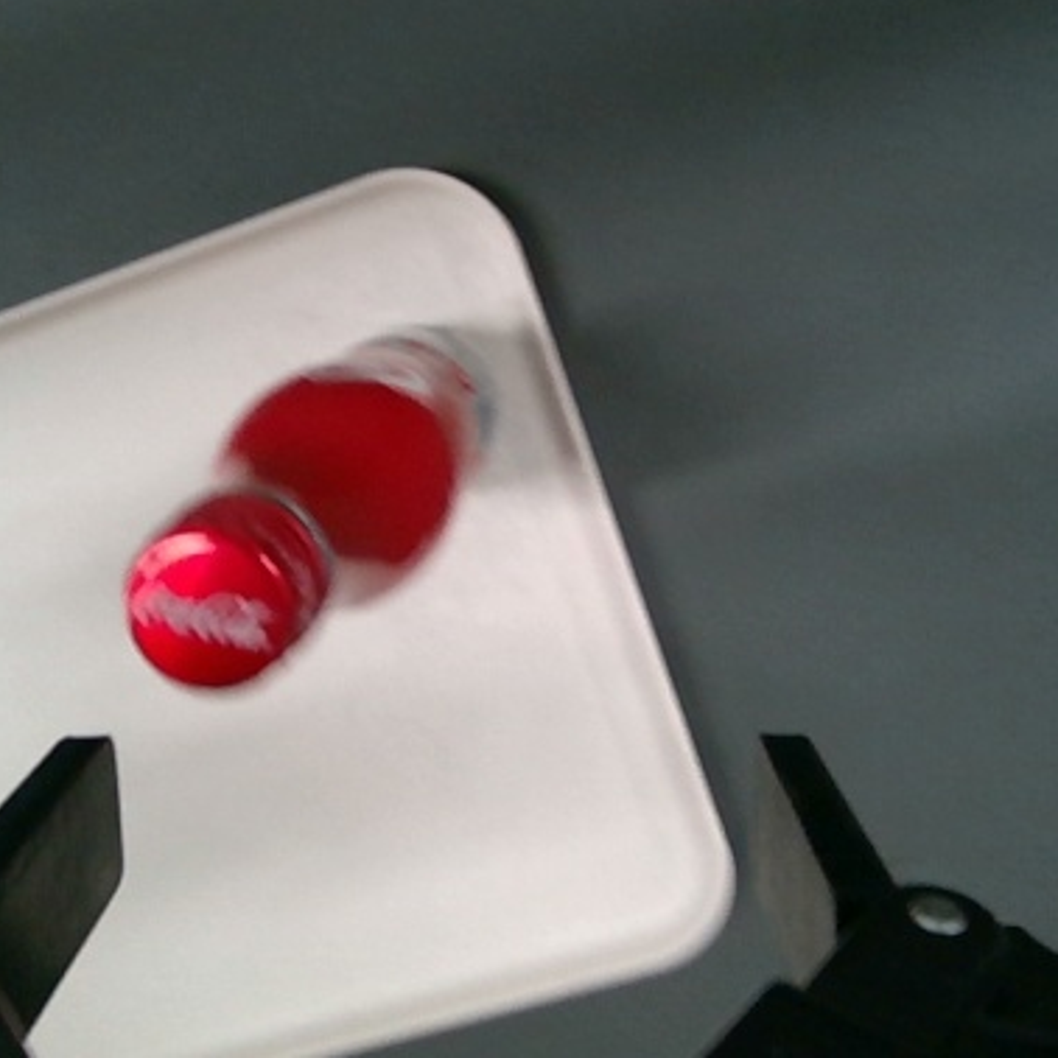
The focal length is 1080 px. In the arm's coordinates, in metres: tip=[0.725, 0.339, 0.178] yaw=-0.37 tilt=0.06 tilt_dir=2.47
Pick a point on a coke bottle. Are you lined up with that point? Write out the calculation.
Coke bottle: pixel (298, 513)
Going straight down, the gripper lands at: (499, 494)
Offset right in the picture: about -0.028 m
Offset up in the picture: about 0.027 m
Picture right, in the arm's axes = (cos(yaw), sin(yaw)) = (cos(-0.37), sin(-0.37)) = (0.932, -0.362)
Picture up, in the arm's axes = (-sin(yaw), cos(yaw)) = (0.362, 0.932)
Move = offset right * picture right + offset up * picture up = -0.028 * (0.932, -0.362) + 0.027 * (0.362, 0.932) = (-0.016, 0.035) m
New position = tip + move = (0.725, 0.339) + (-0.016, 0.035) = (0.709, 0.374) m
Distance to move = sqrt((-0.016)^2 + 0.035^2) = 0.038 m
Lined up (within 0.02 m)? 0.038 >= 0.02, so no
